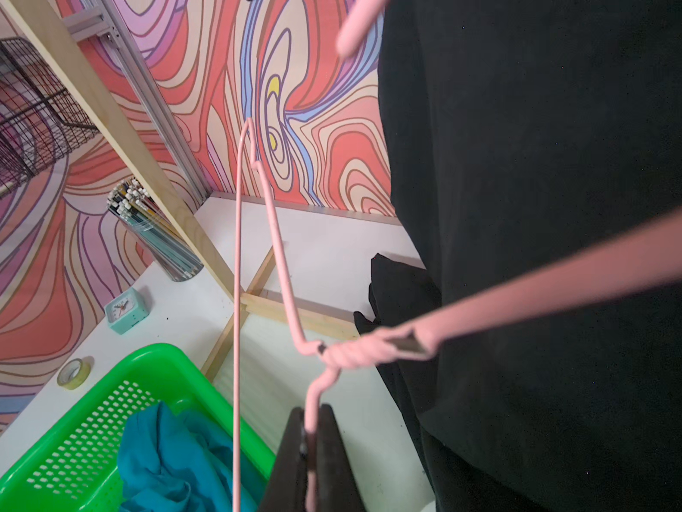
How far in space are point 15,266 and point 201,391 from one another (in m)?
0.438

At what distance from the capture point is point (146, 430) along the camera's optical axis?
1.047ft

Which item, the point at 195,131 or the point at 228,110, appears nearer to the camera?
the point at 228,110

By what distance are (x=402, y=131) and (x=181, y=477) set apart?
0.398m

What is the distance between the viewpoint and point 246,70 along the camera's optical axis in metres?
0.505

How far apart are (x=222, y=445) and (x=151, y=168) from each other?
30.9cm

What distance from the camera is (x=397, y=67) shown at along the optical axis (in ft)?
0.715

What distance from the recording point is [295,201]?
0.690m

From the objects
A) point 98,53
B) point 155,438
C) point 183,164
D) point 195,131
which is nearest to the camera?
point 155,438

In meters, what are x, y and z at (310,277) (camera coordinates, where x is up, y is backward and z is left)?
(-0.038, -0.526, 0.059)

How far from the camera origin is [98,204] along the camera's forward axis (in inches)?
21.53

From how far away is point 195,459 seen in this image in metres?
0.304

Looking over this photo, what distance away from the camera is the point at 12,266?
44.2 cm

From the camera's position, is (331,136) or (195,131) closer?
(331,136)

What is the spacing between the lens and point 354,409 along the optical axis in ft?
1.253

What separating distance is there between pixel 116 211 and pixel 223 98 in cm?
28.9

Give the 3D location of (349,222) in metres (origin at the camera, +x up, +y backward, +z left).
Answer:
(0.065, -0.604, -0.013)
